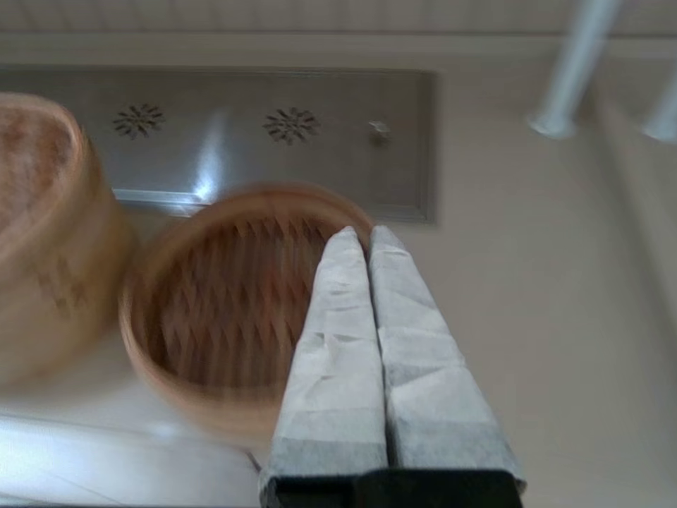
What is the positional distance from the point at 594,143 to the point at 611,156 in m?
0.044

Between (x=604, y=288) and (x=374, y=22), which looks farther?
(x=374, y=22)

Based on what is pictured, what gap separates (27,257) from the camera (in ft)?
1.204

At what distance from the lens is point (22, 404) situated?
1.423 feet

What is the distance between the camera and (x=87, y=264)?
0.426m

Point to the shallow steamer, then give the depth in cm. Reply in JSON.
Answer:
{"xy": [226, 304], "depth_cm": 46.9}

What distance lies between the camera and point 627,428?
1.288 feet

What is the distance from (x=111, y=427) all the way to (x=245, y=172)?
0.363m

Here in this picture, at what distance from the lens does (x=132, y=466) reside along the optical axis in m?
0.395

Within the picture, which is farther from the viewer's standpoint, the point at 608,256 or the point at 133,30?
the point at 133,30

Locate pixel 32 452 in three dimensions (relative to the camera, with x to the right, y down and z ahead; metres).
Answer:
(-0.283, 0.184, 0.407)

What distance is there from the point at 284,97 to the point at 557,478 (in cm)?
63.0

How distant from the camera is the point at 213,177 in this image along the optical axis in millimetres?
632

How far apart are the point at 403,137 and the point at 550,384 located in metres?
0.390

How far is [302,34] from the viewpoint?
31.46 inches

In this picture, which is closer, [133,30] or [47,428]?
[47,428]

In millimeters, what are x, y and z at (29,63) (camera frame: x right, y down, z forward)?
(-585, -360, 835)

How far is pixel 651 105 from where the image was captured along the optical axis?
0.662 metres
